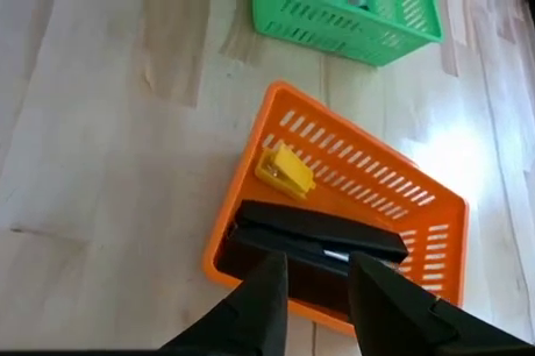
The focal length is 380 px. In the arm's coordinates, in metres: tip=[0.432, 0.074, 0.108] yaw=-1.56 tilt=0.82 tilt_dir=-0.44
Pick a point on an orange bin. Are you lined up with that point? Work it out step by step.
Orange bin: pixel (432, 198)
Where the gripper would land, going straight down: (219, 310)
Offset right in the picture ≈ 0.129 m
Offset up in the picture ≈ 0.075 m
Picture right, in the arm's axes = (cos(yaw), sin(yaw)) = (cos(-1.56), sin(-1.56)) = (0.011, -1.000)
Picture up, in the arm's axes = (-sin(yaw), cos(yaw)) = (1.000, 0.011)
Move = offset right × picture right + offset up × picture up = 0.129 × (0.011, -1.000) + 0.075 × (1.000, 0.011) = (0.076, -0.128) m
New position = tip + move = (0.432, 0.074) + (0.076, -0.128) = (0.508, -0.054) m
Distance to move = √(0.076² + (-0.128)²) = 0.149 m
Lined up (within 0.02 m)? 0.149 ≥ 0.02, so no
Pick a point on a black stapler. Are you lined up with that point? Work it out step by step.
Black stapler: pixel (321, 237)
Where the gripper would land, going straight down: (219, 310)
Offset right in the picture ≈ 0.046 m
Offset up in the picture ≈ 0.039 m
Picture right, in the arm's axes = (cos(yaw), sin(yaw)) = (cos(-1.56), sin(-1.56)) = (0.011, -1.000)
Picture up, in the arm's axes = (-sin(yaw), cos(yaw)) = (1.000, 0.011)
Move = offset right × picture right + offset up × picture up = 0.046 × (0.011, -1.000) + 0.039 × (1.000, 0.011) = (0.040, -0.046) m
New position = tip + move = (0.432, 0.074) + (0.040, -0.046) = (0.472, 0.028) m
Distance to move = √(0.040² + (-0.046)²) = 0.061 m
Lined up (within 0.02 m)? 0.061 ≥ 0.02, so no
